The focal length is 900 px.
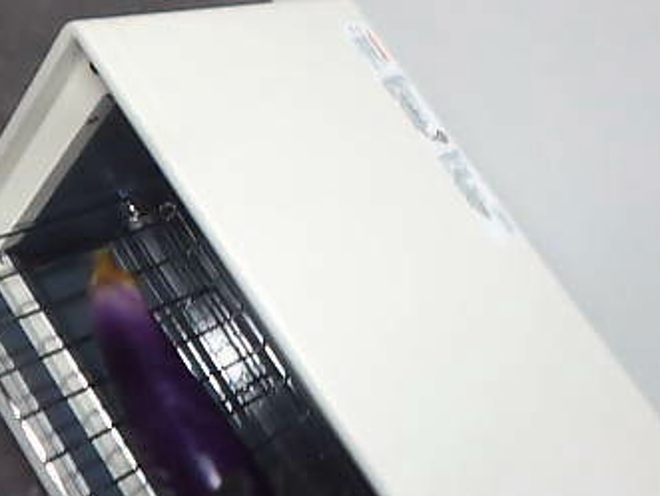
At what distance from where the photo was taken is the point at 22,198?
43.6 centimetres

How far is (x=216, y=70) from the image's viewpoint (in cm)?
40.9

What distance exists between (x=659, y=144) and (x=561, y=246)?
0.11 m

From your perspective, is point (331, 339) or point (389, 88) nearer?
point (331, 339)

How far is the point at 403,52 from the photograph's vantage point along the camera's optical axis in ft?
2.66

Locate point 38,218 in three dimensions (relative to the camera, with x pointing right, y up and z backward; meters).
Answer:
(-0.146, 0.015, -0.442)

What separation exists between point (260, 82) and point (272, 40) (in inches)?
1.40

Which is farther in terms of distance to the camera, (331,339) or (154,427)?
(154,427)

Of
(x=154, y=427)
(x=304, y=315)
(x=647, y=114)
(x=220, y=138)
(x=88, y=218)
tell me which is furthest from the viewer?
(x=647, y=114)

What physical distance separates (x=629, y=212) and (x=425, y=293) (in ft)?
1.21

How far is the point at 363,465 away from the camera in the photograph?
0.34 metres

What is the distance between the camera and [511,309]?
1.489 ft

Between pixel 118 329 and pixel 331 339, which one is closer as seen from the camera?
pixel 331 339

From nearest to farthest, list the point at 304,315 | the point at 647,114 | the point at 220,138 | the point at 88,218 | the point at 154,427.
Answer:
the point at 304,315, the point at 220,138, the point at 154,427, the point at 88,218, the point at 647,114

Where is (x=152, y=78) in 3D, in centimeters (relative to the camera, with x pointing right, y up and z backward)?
(-7.5, 7.2, -37.9)

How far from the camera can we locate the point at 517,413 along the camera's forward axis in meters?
0.41

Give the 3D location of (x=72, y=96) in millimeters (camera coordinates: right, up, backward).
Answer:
(-113, 67, -390)

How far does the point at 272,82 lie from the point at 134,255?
162 millimetres

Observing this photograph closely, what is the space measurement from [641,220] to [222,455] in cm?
44.5

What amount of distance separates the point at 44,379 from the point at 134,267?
0.10m

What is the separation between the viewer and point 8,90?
597 millimetres

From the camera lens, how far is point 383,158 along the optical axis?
45.6cm

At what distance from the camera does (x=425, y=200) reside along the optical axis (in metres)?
0.46
